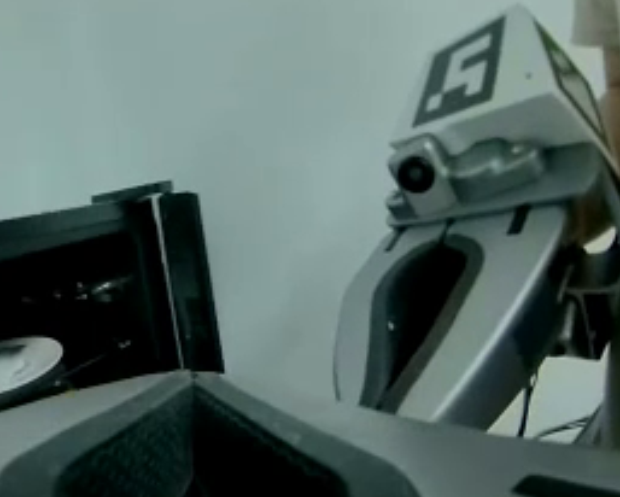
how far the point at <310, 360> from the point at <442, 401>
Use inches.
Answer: Around 28in, point to point.
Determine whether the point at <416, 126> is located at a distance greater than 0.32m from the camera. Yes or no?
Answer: no
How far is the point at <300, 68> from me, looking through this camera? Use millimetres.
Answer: Close to 664mm.
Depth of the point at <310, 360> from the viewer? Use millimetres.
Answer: Estimated at 781mm.
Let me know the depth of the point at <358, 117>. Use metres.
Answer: About 0.68m.
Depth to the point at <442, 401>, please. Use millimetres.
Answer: Around 103mm.
